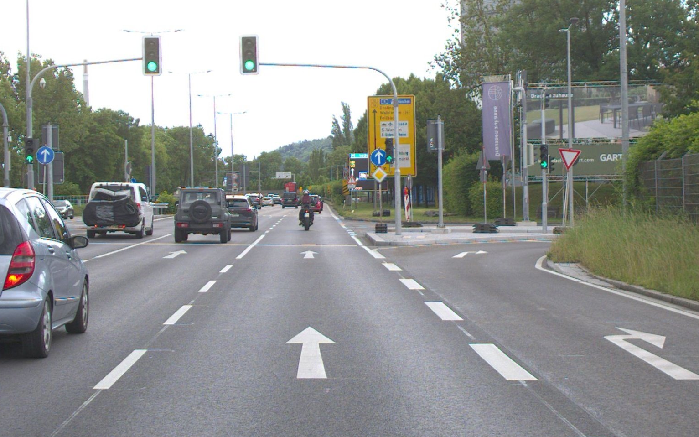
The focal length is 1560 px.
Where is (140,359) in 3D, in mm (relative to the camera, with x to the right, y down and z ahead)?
(-1913, 1279, 14309)

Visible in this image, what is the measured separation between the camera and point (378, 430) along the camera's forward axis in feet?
33.5

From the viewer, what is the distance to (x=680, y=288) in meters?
25.3

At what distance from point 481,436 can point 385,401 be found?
1.69m

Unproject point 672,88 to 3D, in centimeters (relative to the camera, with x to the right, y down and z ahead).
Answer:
(1542, -615, 7467)

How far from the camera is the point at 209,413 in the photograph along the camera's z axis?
10.8 m

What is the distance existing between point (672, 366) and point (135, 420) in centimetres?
563

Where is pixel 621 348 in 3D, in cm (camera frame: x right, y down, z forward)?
(274, 130, 1574)

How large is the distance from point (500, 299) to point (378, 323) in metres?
4.44

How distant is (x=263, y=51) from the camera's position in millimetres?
51865

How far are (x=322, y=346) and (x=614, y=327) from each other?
13.8 feet

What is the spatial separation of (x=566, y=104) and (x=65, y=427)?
7008 centimetres

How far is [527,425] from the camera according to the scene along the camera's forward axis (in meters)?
10.5

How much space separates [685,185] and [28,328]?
2509cm

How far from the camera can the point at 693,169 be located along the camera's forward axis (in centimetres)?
3339

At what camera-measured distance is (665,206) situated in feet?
117

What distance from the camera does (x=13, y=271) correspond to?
522 inches

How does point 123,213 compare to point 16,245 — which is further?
point 123,213

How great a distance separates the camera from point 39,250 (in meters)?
13.7

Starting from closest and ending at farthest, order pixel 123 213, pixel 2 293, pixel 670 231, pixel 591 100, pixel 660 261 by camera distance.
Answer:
pixel 2 293, pixel 660 261, pixel 670 231, pixel 123 213, pixel 591 100

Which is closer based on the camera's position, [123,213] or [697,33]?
[123,213]

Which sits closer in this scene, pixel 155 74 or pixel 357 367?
pixel 357 367

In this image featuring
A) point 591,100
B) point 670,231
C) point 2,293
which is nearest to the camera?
point 2,293
